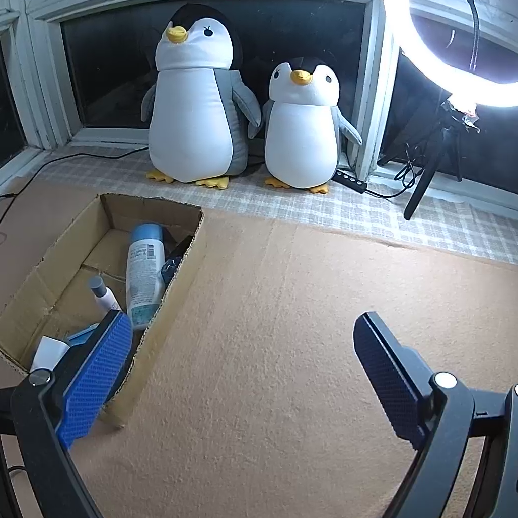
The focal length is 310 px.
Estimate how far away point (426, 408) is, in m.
0.059
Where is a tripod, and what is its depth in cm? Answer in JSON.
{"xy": [430, 169], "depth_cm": 41.8}
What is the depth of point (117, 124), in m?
0.675
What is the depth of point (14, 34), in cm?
44.8
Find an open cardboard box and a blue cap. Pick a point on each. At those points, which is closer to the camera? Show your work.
Open cardboard box: pixel (39, 283), depth ~ 31.1 cm
Blue cap: pixel (147, 233), depth ~ 37.9 cm
Comparison: 31.1 < 37.9
Closer to the camera: open cardboard box
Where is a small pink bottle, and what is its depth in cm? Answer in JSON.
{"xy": [104, 294], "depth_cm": 28.6}
